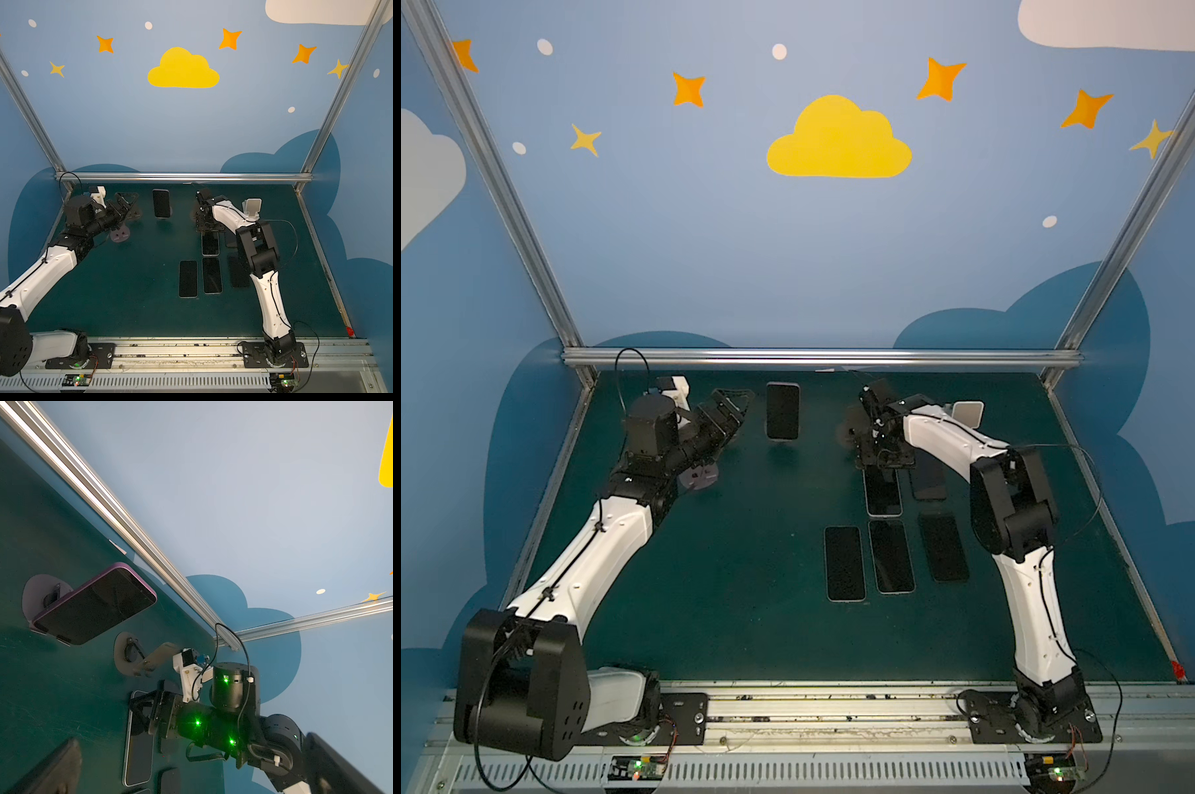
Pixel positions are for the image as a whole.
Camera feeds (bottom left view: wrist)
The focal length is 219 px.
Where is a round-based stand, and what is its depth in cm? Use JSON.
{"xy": [36, 591], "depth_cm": 29.9}
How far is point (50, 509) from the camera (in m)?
0.348
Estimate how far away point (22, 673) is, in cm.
26.6
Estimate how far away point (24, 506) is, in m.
0.312
